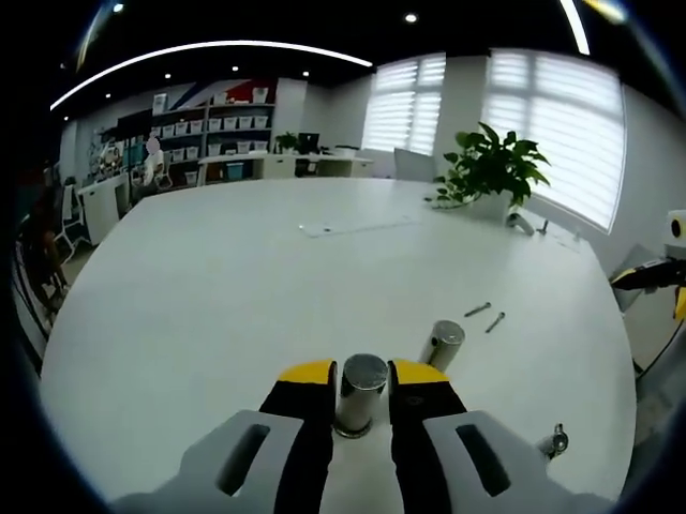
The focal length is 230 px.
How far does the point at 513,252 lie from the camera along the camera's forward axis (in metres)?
0.456

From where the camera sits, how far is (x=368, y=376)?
0.088 metres

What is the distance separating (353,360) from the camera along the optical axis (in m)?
0.095

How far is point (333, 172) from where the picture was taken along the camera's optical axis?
331.9 centimetres

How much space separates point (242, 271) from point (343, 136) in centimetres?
503.2

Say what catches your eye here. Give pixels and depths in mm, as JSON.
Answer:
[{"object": "upright pin", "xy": [363, 399], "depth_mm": 88}]

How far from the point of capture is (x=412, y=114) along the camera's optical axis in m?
2.895

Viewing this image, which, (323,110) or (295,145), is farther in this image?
(323,110)

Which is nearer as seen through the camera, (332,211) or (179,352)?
(179,352)

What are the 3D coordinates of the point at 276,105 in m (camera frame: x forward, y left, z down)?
(3.848, 1.796, -3.423)

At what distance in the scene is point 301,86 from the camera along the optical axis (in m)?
4.066

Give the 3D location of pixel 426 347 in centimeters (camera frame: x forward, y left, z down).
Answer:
(12.2, -4.0, 5.0)

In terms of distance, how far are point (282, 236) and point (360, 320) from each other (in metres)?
0.214

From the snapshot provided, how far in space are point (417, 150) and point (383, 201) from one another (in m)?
2.867

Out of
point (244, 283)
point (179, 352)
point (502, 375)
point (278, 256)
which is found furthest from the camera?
point (278, 256)

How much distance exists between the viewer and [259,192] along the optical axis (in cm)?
60.9

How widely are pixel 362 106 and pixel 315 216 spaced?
14.757 ft

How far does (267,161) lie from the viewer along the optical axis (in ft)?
7.739
